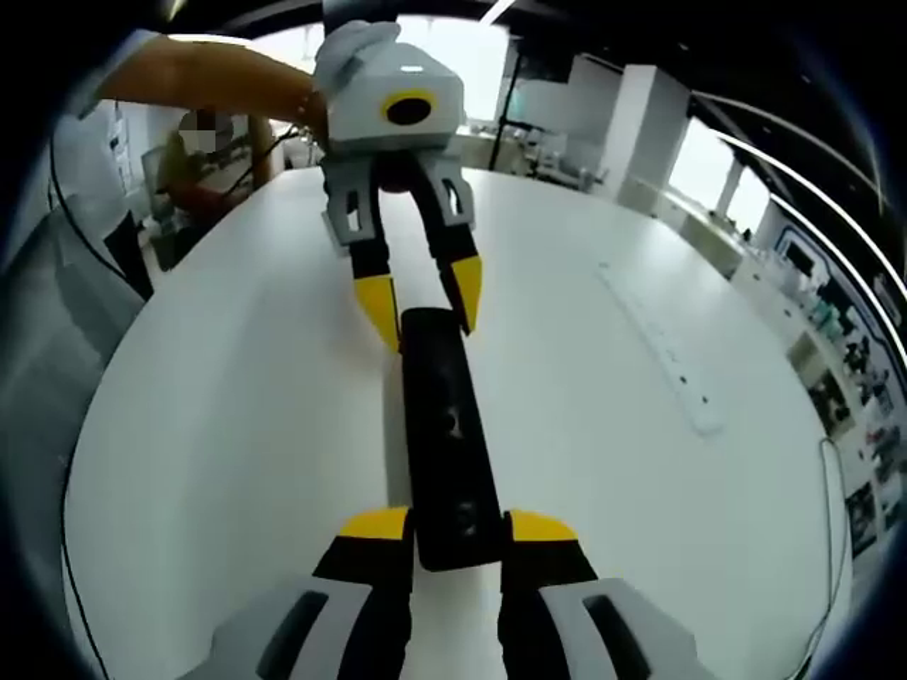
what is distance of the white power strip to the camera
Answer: 22.8 cm
